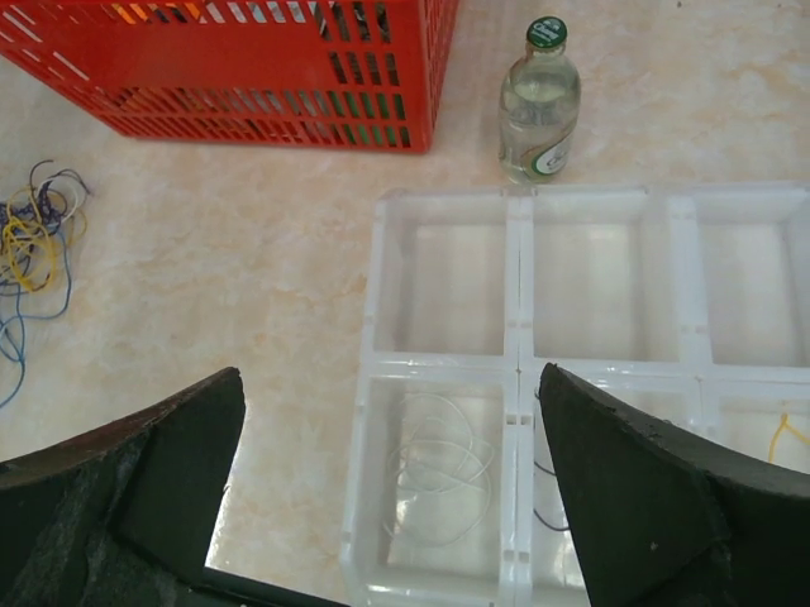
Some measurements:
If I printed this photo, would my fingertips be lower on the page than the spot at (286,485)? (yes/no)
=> no
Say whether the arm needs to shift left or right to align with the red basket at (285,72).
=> left
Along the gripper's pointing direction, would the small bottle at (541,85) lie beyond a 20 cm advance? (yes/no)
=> yes
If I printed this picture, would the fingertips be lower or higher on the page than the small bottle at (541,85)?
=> lower
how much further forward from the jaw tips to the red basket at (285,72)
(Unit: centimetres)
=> approx. 33.6 cm
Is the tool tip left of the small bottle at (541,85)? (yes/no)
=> yes
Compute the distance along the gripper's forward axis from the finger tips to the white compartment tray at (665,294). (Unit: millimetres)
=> approx. 169 mm
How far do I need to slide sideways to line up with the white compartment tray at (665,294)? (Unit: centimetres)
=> right 20.3 cm
